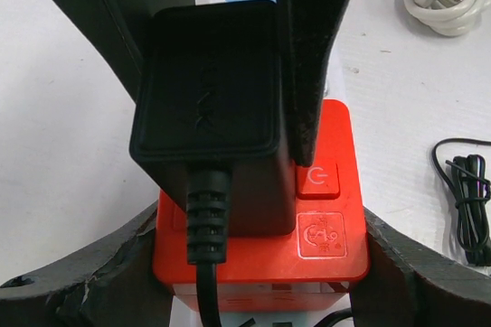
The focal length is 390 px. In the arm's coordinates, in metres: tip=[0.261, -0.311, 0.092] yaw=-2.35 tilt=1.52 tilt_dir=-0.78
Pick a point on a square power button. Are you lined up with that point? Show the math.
Square power button: pixel (316, 177)
Where the gripper would land if lowered straight down: (263, 209)
Gap right in the image: about 0.017 m
Gap up in the image: about -0.010 m (measured in the arm's xy plane; from this camera angle, the point appears above the landing spot)
Image right, in the arm's axes = (cos(yaw), sin(yaw)) = (cos(-2.35), sin(-2.35)) = (-0.703, -0.711)
Image up, in the arm's axes = (-sin(yaw), cos(yaw)) = (0.711, -0.703)
Move = gap right * image right + gap up * image up = 0.017 * (-0.703, -0.711) + (-0.010) * (0.711, -0.703) = (-0.019, -0.005) m
Target = tip + move = (0.261, -0.311) + (-0.019, -0.005) = (0.242, -0.316) m
Length of the move = sqrt((-0.019)^2 + (-0.005)^2) = 0.01965 m
Lined up (within 0.02 m)? 0.01965 < 0.02, so yes
